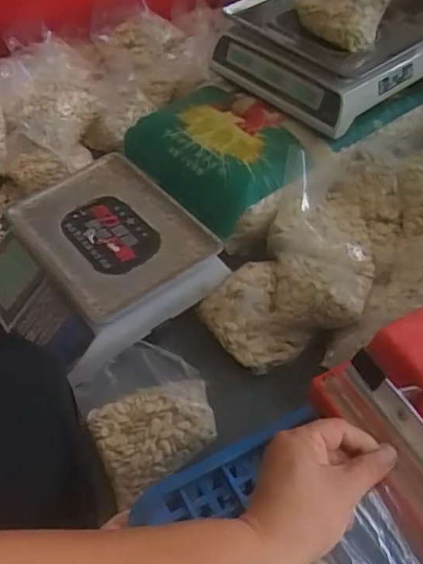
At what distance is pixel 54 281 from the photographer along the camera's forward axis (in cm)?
89.6

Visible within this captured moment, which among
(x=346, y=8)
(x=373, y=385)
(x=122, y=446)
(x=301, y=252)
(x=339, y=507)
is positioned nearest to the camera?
(x=339, y=507)

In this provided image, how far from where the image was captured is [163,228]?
3.065 ft

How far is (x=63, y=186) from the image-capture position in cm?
102.4

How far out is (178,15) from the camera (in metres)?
1.43

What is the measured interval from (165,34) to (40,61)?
1.000ft

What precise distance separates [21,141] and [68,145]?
0.319 ft

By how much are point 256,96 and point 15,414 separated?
85.0 cm

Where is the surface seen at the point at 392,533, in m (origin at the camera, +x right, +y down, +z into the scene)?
(0.118, 0.164, 0.356)

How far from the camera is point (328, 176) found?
1.02 metres

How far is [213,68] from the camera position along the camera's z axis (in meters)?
1.16

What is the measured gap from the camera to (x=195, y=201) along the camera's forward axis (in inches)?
42.42

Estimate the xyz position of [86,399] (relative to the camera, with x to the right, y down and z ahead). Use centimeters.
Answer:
(-17.3, 16.3, 76.3)

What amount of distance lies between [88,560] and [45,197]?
2.646 feet

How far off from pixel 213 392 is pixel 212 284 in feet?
0.56

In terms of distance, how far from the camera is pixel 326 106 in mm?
973

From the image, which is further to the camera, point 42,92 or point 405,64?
point 42,92

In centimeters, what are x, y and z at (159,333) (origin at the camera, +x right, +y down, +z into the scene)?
(-8.5, 8.5, 91.6)

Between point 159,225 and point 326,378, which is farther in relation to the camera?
point 159,225

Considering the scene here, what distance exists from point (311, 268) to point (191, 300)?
195mm

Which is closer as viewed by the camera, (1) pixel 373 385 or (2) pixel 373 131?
(1) pixel 373 385

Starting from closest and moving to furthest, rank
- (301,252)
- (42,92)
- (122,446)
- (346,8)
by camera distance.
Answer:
(122,446) < (301,252) < (346,8) < (42,92)

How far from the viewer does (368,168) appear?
1018mm
